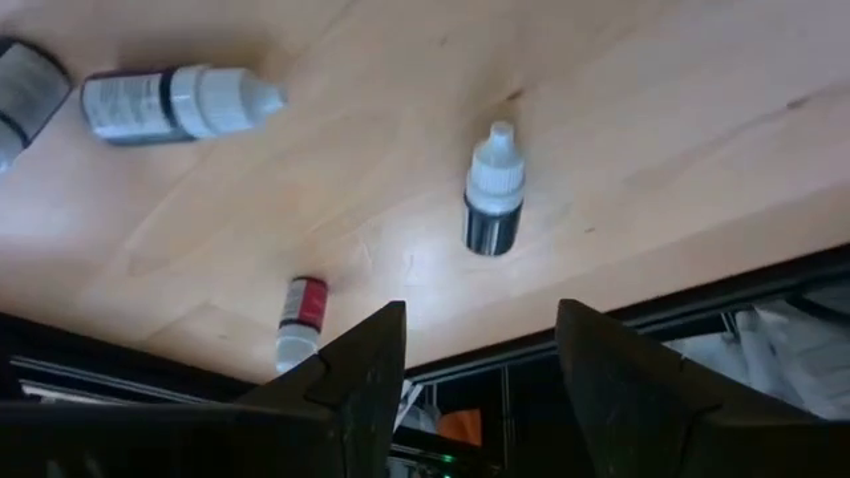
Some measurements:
(1) Measuring sideways from the white cap at column 222, row 100, which edge of the frame, right or left, could a ruler reach only in the longest distance?
Solution: right
(2) Panning which way, right or left, would bring the small white-capped bottle at column 187, row 104 through the centre of the view before it exits?
Solution: left
(3) Do you disagree or agree: the gripper isn't to the left of the white cap at column 222, row 100 in the wrist camera image.
Solution: agree
